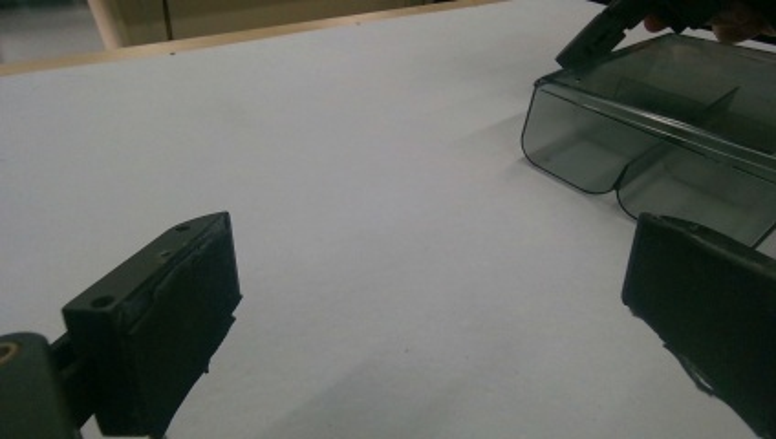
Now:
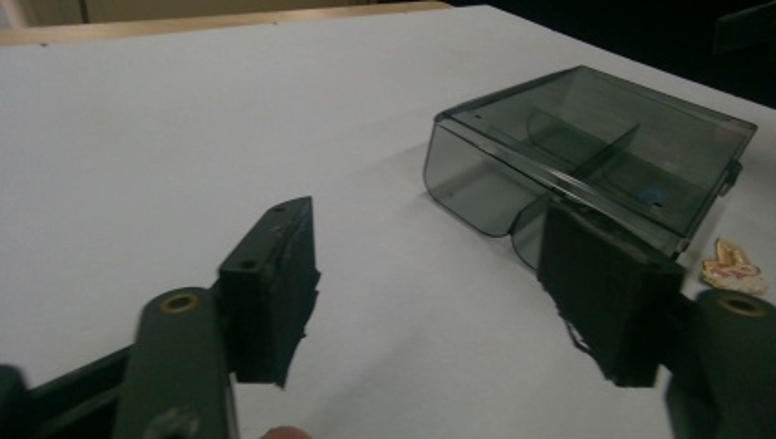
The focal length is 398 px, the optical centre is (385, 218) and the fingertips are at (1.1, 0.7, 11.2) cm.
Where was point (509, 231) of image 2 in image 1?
[614, 186]
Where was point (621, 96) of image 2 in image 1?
[717, 58]
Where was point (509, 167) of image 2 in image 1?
[616, 121]
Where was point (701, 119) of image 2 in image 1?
out of view
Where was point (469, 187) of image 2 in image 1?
[567, 152]
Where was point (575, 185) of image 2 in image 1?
[693, 132]
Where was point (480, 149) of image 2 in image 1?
[584, 107]
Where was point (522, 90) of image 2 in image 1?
[617, 56]
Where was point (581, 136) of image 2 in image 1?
[679, 99]
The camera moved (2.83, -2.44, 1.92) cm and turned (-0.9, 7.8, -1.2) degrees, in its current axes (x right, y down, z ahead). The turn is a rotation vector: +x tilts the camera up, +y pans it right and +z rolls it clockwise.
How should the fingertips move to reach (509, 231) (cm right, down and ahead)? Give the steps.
In image 1: (614, 186)
Lens distortion: small
Corrected for the turn = (614, 186) rotated by (0.9, -7.8, 1.2) degrees = (548, 186)
Disparity in y = 186 − 231 = -45 px
Pixels from centre = 186 − 218 = -32 px
Depth = (focal length × move down − pixels from centre × move ahead) ÷ disparity = (398 × (-2.44) − (-32) × 1.92) ÷ (-45) = (-971.12 − (-61.44)) ÷ (-45) = -909.68 ÷ (-45) = 20.2 cm
Right of the camera = (x − centre x) × depth ÷ focal length = (509 − 385) × 20.2 ÷ 398 = 6.3 cm
Down from the camera = (y − centre y) × depth ÷ focal length = (231 − 218) × 20.2 ÷ 398 = 0.7 cm
Offset = (right, down, depth) − fingertips = (6.3, 0.7, 20.2) − (1.1, 0.7, 11.2) = (5.2, 0.0, 9.0) cm
Between the fingers? no
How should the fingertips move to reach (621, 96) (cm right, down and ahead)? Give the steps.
In image 1: (717, 58)
Lens distortion: small
Corrected for the turn = (717, 58) rotated by (0.9, -7.8, 1.2) degrees = (639, 72)
Disparity in y = 72 − 96 = -24 px
Pixels from centre = 72 − 218 = -146 px
Depth = (focal length × move down − pixels from centre × move ahead) ÷ disparity = (398 × (-2.44) − (-146) × 1.92) ÷ (-24) = (-971.12 − (-280.32)) ÷ (-24) = -690.8 ÷ (-24) = 28.8 cm
Right of the camera ≈ 17.2 cm
Down from the camera ≈ -9.0 cm
Offset = (right, down, depth) − fingertips = (17.2, -9.0, 28.8) − (1.1, 0.7, 11.2) = (16.1, -9.7, 17.6) cm
Between the fingers? no
